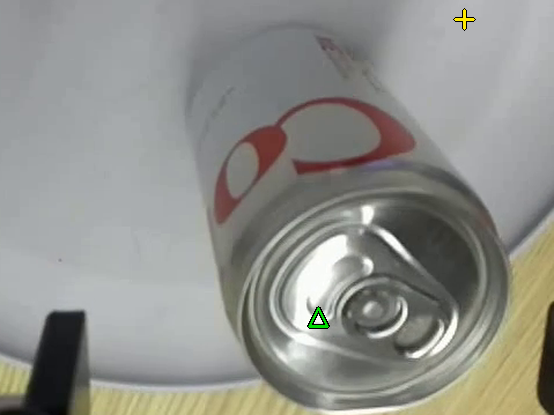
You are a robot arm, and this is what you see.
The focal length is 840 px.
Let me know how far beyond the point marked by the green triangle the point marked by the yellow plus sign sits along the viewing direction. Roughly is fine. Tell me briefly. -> By about 9 cm.
